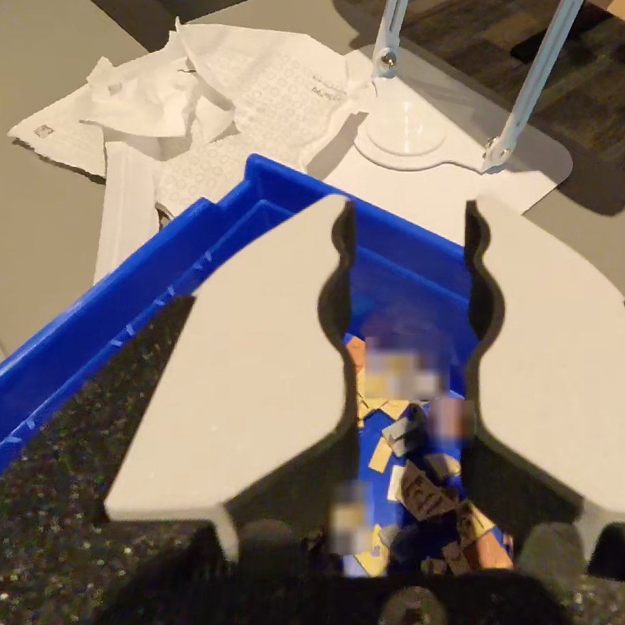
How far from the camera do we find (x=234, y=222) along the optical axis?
274mm

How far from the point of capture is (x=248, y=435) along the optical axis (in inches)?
2.99

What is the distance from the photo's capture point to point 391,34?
0.42 m

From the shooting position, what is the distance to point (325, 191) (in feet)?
0.83

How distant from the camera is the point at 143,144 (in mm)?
366

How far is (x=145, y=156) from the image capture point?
371 mm

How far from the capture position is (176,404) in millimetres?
81

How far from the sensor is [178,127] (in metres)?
0.36

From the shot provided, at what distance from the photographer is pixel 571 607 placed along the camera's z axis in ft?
0.17
